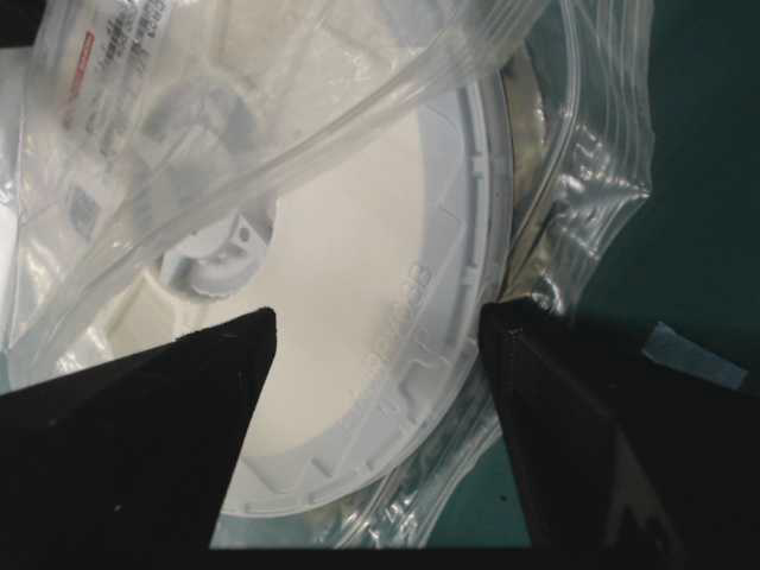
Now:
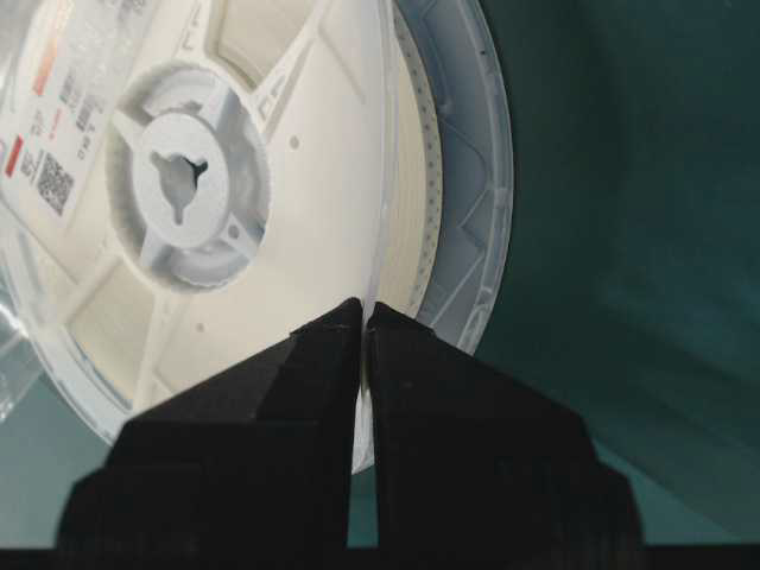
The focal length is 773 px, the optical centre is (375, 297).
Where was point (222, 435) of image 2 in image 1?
on the gripper
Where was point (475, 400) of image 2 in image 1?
on the gripper
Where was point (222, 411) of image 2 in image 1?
on the gripper
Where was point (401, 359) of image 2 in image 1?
on the gripper
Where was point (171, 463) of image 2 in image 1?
on the gripper
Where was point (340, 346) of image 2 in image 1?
on the gripper
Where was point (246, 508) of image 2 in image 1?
on the gripper
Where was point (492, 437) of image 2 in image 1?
on the gripper
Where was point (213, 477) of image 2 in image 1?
on the gripper
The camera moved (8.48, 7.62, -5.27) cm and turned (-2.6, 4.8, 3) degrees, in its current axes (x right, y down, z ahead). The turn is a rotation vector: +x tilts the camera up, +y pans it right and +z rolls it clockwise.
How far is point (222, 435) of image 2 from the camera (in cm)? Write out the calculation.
Match in image 1: it moves with the camera, so can't triangulate
Estimated depth: about 8.4 cm
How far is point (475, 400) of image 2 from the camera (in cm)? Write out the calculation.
Match in image 1: it moves with the camera, so can't triangulate
Estimated depth: about 9.3 cm
